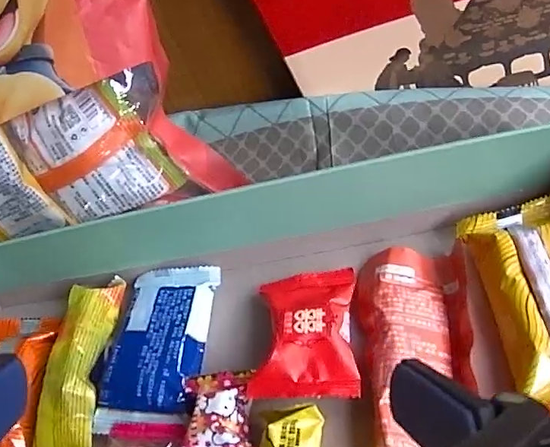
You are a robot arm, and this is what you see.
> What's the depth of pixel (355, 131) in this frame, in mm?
~347mm
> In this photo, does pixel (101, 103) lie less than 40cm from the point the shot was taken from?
Yes
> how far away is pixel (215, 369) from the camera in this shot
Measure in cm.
~27.6cm
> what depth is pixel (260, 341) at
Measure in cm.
~27.9cm
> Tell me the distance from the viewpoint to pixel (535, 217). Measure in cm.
~26.5cm
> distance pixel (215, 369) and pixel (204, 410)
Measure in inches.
~1.5in
